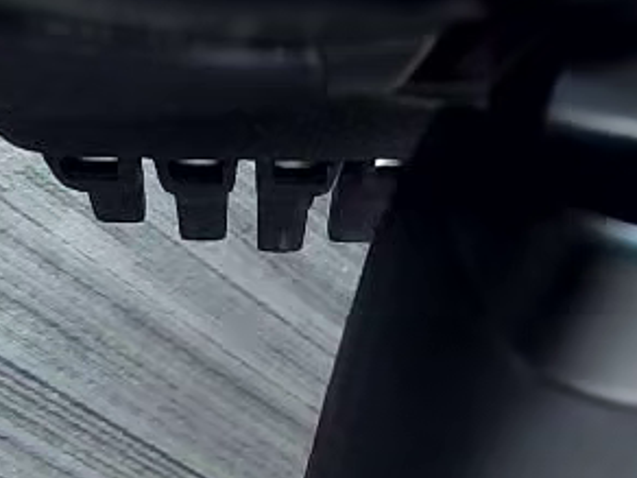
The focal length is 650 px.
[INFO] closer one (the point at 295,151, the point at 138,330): the point at 295,151
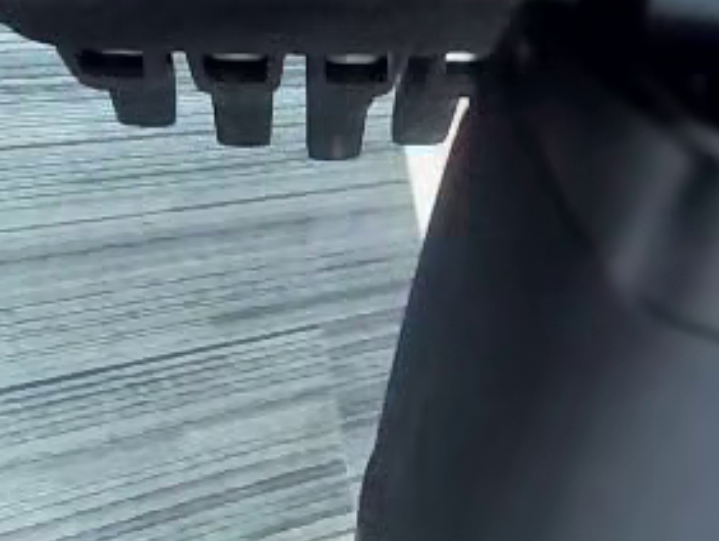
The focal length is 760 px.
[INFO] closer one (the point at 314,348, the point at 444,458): the point at 444,458
